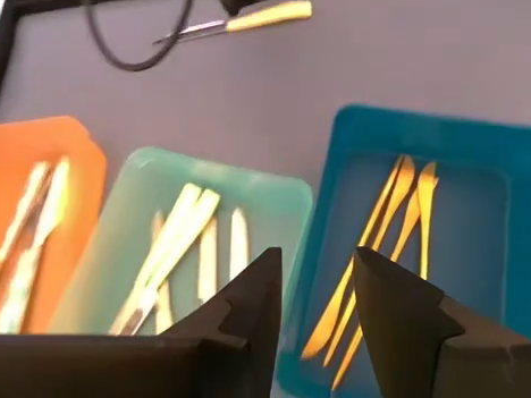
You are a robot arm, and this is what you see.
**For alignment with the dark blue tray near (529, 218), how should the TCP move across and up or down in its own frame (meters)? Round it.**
Shift 0.20 m to the right and 0.07 m down.

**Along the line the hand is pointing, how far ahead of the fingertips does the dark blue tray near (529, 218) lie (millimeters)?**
About 194 mm, forward only.

